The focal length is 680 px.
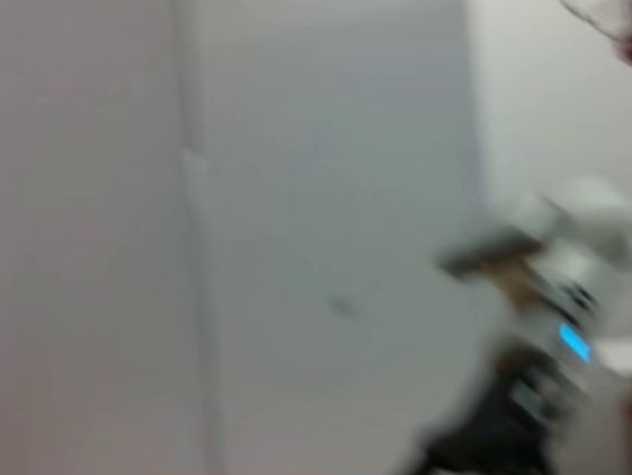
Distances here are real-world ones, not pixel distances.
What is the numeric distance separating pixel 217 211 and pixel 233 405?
0.280 metres

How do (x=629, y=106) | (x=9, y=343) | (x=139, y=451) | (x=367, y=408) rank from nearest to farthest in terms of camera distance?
(x=9, y=343), (x=139, y=451), (x=367, y=408), (x=629, y=106)

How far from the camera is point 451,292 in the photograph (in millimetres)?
892

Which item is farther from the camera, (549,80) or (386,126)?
(549,80)

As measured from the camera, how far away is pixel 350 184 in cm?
93.9

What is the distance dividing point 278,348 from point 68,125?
1.386ft

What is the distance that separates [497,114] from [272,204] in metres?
2.049

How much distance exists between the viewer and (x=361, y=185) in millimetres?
935

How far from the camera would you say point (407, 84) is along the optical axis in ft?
3.026

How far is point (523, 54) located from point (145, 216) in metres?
2.327

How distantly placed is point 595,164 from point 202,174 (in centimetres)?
213.0

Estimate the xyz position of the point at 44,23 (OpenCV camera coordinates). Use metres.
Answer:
(-0.272, -0.214, 0.695)

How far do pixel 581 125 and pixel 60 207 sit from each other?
243.4cm

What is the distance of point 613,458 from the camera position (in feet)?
8.680

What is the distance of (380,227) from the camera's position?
0.924 m

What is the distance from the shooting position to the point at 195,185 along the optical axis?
936 millimetres

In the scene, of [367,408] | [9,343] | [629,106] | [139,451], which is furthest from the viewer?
[629,106]

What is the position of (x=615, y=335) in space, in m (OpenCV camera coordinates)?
(1.141, 0.375, 2.650)

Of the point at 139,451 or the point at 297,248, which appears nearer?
the point at 139,451

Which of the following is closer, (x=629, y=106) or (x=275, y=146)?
(x=275, y=146)

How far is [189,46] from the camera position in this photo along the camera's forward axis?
1.005 meters

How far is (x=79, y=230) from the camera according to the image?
0.698 metres

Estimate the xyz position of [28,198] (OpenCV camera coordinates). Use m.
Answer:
(-0.267, -0.037, 0.640)
